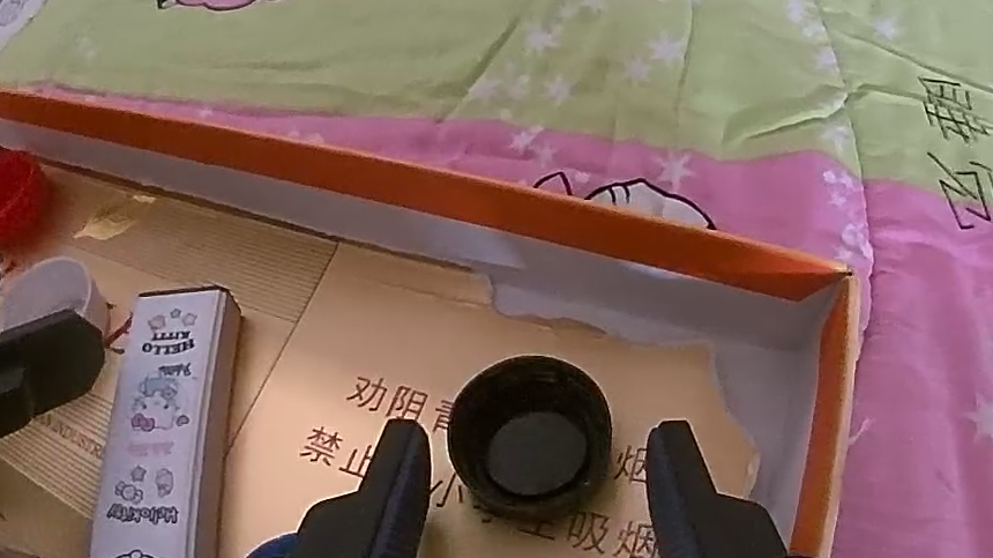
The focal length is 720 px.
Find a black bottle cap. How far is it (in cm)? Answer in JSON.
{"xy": [528, 431], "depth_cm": 13.2}
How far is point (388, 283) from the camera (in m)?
0.159
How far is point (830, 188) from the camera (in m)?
0.170
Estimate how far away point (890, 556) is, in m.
0.123
